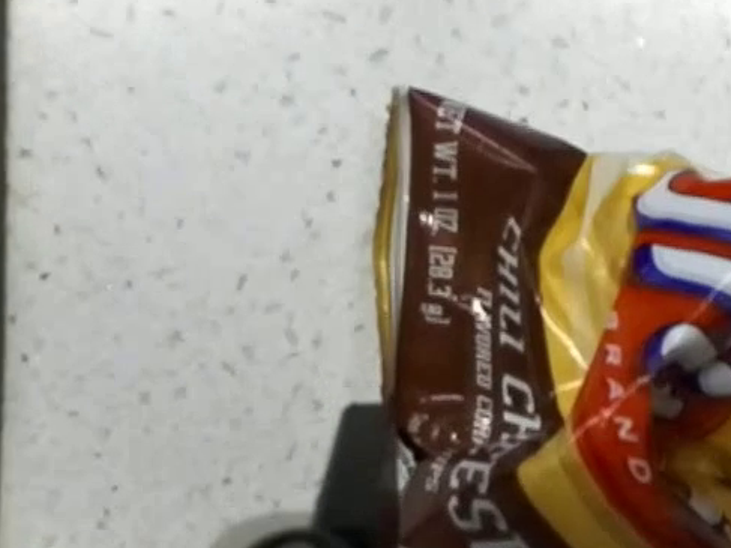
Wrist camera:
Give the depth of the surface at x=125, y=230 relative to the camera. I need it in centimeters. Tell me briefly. 23.2 centimeters or so.
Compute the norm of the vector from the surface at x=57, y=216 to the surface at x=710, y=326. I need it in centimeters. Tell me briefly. 13.7 centimeters
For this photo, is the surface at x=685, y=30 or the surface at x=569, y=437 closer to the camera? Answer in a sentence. The surface at x=569, y=437 is nearer the lens.
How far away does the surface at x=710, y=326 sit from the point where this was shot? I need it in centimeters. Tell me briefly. Depth: 16.2 centimeters.
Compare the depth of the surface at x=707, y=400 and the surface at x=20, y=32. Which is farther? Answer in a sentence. The surface at x=20, y=32, it's more distant.
